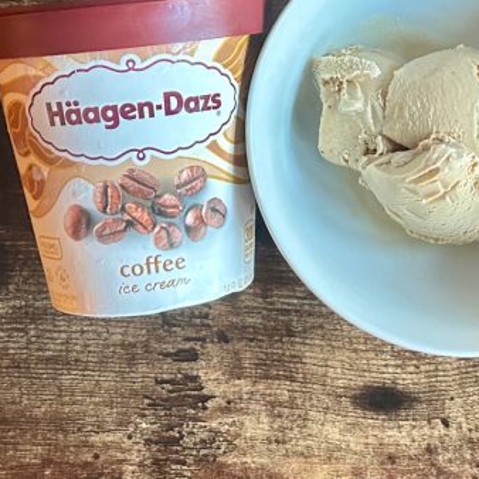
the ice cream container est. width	4.1 inches
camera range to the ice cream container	16.3 inches
